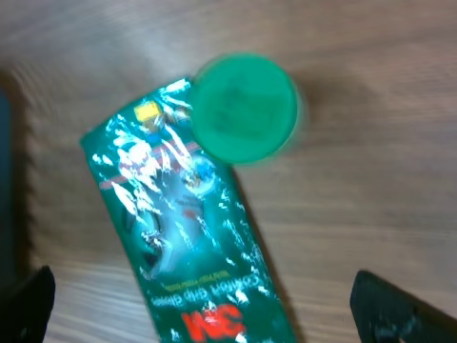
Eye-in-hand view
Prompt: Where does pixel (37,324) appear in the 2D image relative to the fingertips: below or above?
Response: Pixel (37,324) appears below the fingertips in the 2D image.

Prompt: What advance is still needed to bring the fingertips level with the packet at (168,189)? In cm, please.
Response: About 17.7 centimeters, forward only.

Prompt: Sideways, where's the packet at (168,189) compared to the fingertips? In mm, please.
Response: Should be 32 millimeters left.

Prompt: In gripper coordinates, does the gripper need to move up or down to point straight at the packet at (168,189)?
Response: It's down in the gripper's frame.

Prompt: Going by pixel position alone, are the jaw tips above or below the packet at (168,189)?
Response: In the photo, the jaw tips are below the packet at (168,189).

